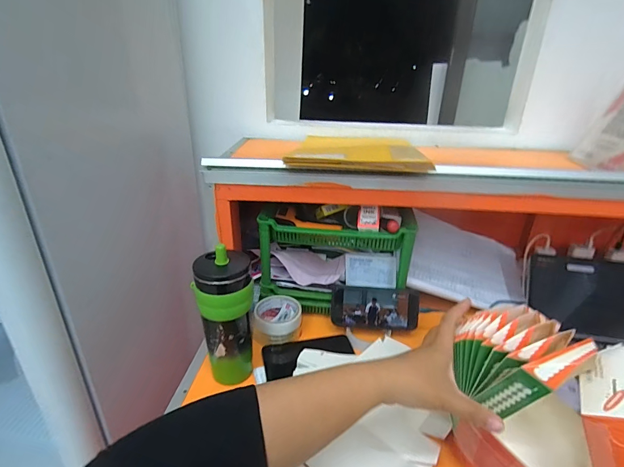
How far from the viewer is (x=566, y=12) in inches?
28.32

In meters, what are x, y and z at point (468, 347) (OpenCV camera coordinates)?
(0.184, 0.134, 0.413)

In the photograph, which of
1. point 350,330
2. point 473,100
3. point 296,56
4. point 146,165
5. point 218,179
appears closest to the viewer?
point 218,179

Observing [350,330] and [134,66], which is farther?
[134,66]

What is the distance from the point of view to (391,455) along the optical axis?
0.455 metres

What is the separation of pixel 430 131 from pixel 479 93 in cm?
162.9

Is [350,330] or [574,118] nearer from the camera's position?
[350,330]

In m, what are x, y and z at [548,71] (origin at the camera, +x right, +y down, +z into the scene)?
(0.521, -0.356, 0.773)

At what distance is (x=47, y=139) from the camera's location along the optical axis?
0.504 meters

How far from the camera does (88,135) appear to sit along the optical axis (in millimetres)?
598

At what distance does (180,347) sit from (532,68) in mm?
1114

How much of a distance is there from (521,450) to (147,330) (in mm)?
778

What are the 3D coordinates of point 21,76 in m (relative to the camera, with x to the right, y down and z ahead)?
(-0.374, -0.203, 0.453)

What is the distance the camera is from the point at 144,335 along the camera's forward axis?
0.846 metres

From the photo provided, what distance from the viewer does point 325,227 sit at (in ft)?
2.221

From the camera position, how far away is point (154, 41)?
82.1 cm

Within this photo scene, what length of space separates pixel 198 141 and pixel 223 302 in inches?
20.31

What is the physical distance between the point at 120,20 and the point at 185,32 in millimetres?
126

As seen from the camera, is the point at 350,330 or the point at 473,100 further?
the point at 473,100

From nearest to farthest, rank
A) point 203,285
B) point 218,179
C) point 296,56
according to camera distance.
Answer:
point 203,285, point 218,179, point 296,56

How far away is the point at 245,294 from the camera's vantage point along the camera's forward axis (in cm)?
52.8

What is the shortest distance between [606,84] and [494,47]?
1.589 metres

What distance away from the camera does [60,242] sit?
1.900 ft
